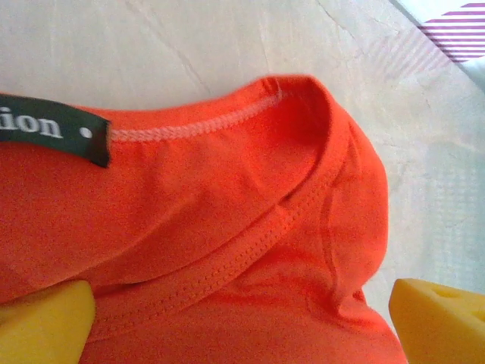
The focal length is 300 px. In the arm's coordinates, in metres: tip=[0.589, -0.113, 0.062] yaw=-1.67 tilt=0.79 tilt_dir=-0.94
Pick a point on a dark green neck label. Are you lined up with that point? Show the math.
Dark green neck label: at (53, 131)
Spot straight below the gripper: (200, 278)
Gap right in the image ≈ -0.048 m
Gap up in the image ≈ 0.051 m
Image right, in the arm's axes = (cos(yaw), sin(yaw)) = (cos(-1.67), sin(-1.67)) = (-0.099, -0.995)
Image up, in the arm's axes = (-sin(yaw), cos(yaw)) = (0.995, -0.099)
Move = gap right · image right + gap up · image up = -0.048 · (-0.099, -0.995) + 0.051 · (0.995, -0.099) = (0.055, 0.043) m
Target = tip + move = (0.589, -0.113) + (0.055, 0.043) = (0.644, -0.070) m
Distance to move = √(0.055² + 0.043²) = 0.070 m
Lined up (within 0.02 m)? 0.070 ≥ 0.02, so no
